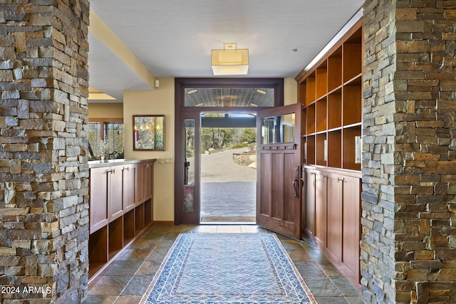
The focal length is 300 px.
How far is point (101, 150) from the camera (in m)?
4.00
